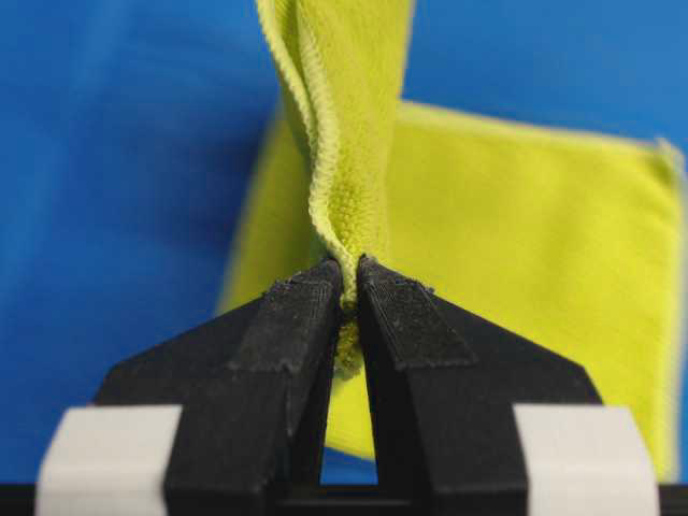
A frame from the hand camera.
i need the depth for point (683, 374)
It's about 25.5 centimeters away.

Quick one: depth of point (679, 191)?
Its depth is about 26.9 centimeters.

Between point (543, 48) and point (259, 317), what's closest to the camera?
Point (259, 317), it seems.

Of point (165, 70) and point (633, 385), is the latter farther from the camera?
No.

Camera distance of point (640, 281)?
25.2 centimeters or so.

Point (259, 317) is how far from point (165, 70)?
approx 23.5 centimeters

